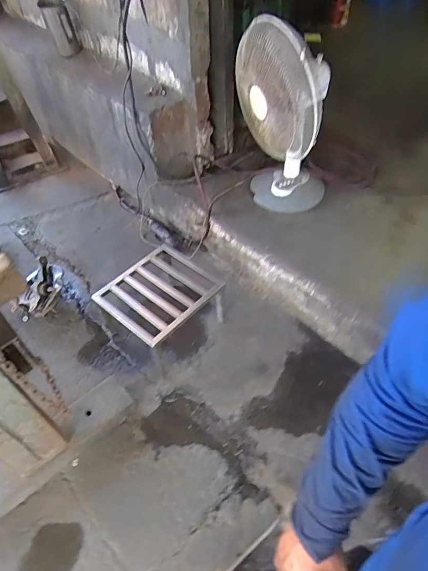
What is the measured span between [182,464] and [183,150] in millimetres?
1275

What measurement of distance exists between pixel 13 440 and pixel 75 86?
154.8 cm

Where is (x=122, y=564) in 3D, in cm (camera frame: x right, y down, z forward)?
(-23.5, 71.8, 97.1)

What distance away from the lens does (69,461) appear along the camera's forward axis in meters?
1.14

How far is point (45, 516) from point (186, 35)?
63.23 inches

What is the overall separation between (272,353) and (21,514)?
89.6cm

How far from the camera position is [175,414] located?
1.24 metres

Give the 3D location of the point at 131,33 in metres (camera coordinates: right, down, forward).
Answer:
(-0.322, -0.977, 1.552)

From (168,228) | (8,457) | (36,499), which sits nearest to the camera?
(8,457)

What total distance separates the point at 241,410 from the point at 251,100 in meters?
1.02

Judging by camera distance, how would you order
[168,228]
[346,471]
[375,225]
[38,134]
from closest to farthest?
[346,471] → [375,225] → [168,228] → [38,134]

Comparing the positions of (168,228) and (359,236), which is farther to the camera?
(168,228)

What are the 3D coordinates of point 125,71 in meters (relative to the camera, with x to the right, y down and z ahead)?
(-0.350, -0.845, 1.572)

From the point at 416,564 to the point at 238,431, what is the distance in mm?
894

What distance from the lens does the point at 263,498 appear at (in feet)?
3.47

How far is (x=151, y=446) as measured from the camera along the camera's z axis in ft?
3.82

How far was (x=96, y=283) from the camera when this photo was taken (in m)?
1.73

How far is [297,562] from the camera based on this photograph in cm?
45.5

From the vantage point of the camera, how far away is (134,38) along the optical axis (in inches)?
61.12

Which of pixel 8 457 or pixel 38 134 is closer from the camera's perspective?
pixel 8 457

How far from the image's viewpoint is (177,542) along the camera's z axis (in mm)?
998

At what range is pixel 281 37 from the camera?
3.679 feet
